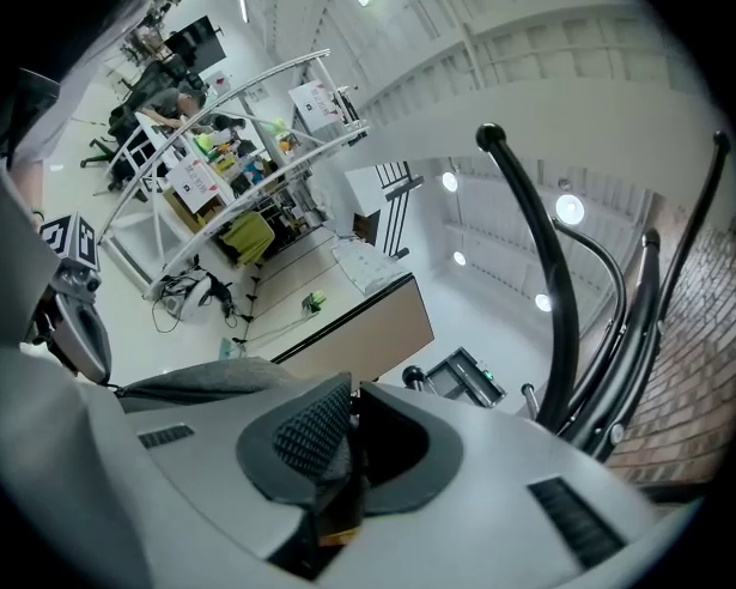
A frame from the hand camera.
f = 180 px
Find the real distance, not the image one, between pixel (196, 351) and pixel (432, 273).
6.19 m

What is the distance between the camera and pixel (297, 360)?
1.31 m

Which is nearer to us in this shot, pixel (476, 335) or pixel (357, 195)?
pixel (357, 195)

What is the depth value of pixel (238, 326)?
1.79 m

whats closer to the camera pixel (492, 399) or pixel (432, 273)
pixel (492, 399)

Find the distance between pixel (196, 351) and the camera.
1.08 m

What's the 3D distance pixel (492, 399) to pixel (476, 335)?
1.67 m

